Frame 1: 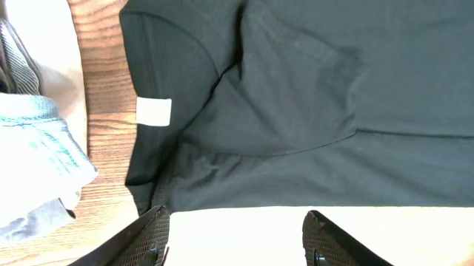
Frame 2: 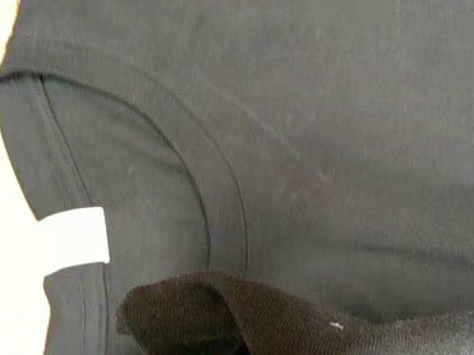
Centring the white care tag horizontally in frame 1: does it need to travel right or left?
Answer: Right.
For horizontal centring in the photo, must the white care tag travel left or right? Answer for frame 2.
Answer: Right.
